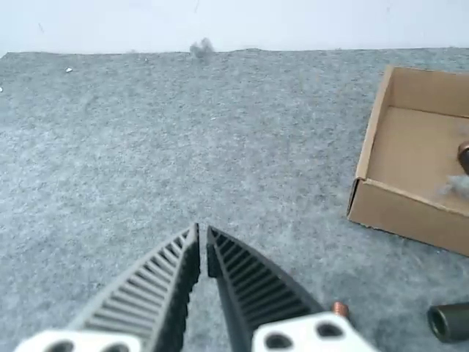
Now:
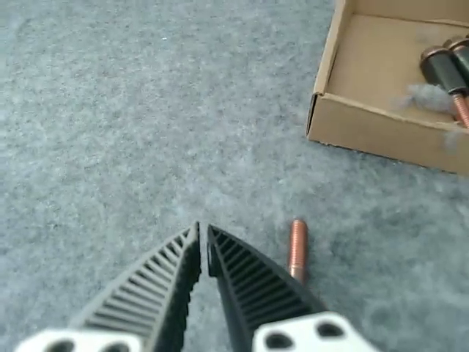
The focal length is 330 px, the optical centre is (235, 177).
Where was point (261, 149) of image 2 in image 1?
[301, 226]
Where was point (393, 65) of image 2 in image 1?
[431, 155]
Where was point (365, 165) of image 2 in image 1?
[408, 251]
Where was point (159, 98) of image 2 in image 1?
[205, 171]
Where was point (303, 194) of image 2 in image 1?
[344, 276]
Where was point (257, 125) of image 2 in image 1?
[297, 202]
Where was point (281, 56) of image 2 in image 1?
[320, 140]
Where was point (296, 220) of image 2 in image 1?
[337, 302]
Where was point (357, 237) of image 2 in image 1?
[402, 327]
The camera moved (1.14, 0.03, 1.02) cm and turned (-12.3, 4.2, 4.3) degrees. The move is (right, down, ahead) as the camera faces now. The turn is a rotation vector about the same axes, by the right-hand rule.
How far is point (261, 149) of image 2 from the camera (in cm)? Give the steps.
In image 1: (301, 226)
Lens distortion: small
Corrected for the turn = (301, 226) rotated by (12.3, -4.2, -4.3) degrees = (276, 151)
Shift in x = 276 − 261 = 15 px
Pixels from centre = 276 − 235 = 41 px
Depth = (focal length × move right − pixels from centre × move ahead) / shift = (330 × 1.14 − 41 × 1.02) / 15 = (376.2 − 41.82) / 15 = 334.38 / 15 = 22.3 cm
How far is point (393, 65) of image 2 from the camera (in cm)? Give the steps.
In image 1: (431, 155)
Lens distortion: small
Corrected for the turn = (431, 155) rotated by (12.3, -4.2, -4.3) degrees = (402, 70)
Shift in x = 402 − 393 = 9 px, too small to triangulate
Estimated depth ≈ 24.3 cm
